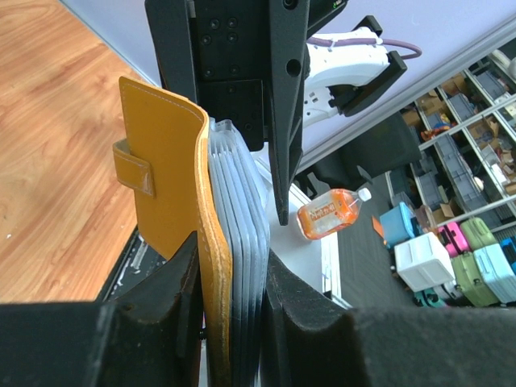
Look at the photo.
the orange bottle width estimate (millimetres): 101
true length of the orange bottle (millimetres): 205
farther from lens, the orange bottle or the tan leather @ (161, 155): orange bottle
